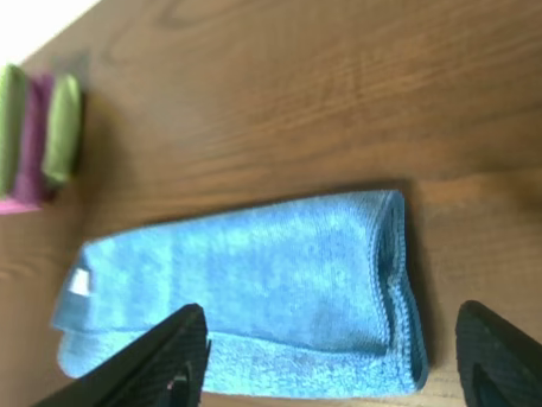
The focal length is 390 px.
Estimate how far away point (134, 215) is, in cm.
34.7
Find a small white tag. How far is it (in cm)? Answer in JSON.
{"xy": [80, 283], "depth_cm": 33.1}
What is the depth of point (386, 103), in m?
0.227
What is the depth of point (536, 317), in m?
0.163
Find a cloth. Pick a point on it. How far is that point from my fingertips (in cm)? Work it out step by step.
Where the fingertips would meet: at (324, 332), depth ≈ 9.5 cm
Cloth: at (63, 128), depth ≈ 43.1 cm
Ahead = object depth - fingertip depth = 43.1 - 9.5 = 33.6 cm
Right of the fingertips ≈ -29.5 cm
Down from the fingertips ≈ -10.6 cm
Straight-line distance = √(ahead² + right² + down²) = √(33.6² + (-29.5)² + (-10.6)²) = 46.0 cm
